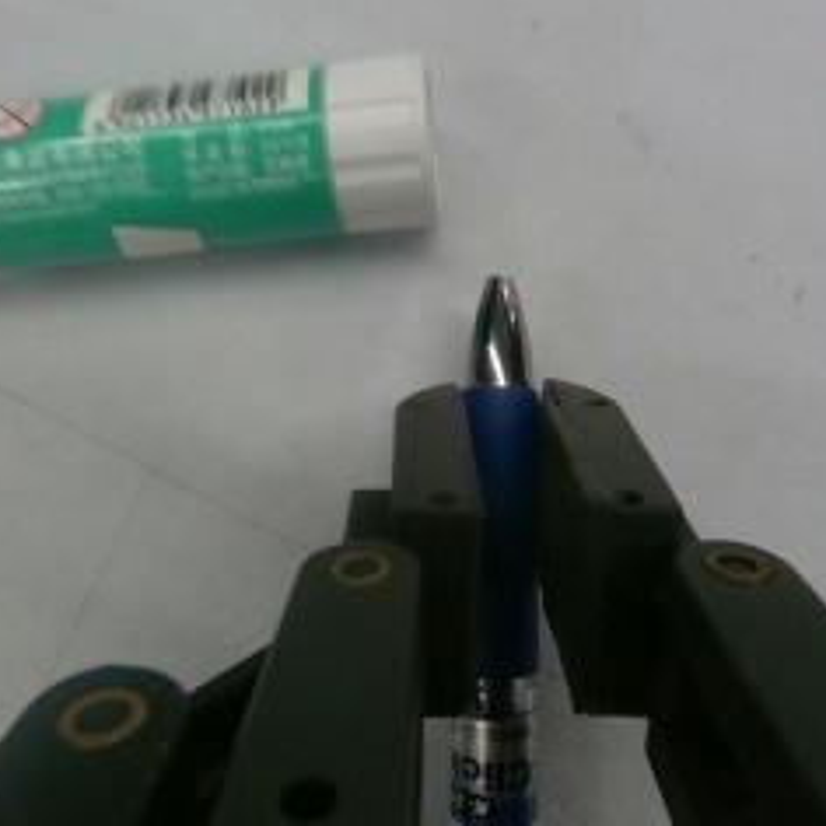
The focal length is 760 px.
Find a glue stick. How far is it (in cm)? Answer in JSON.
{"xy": [113, 159], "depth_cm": 10.8}
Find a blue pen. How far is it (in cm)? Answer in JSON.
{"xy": [498, 467], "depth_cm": 9.2}
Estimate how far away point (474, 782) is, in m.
0.090
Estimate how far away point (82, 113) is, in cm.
10.9
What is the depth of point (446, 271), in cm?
12.7
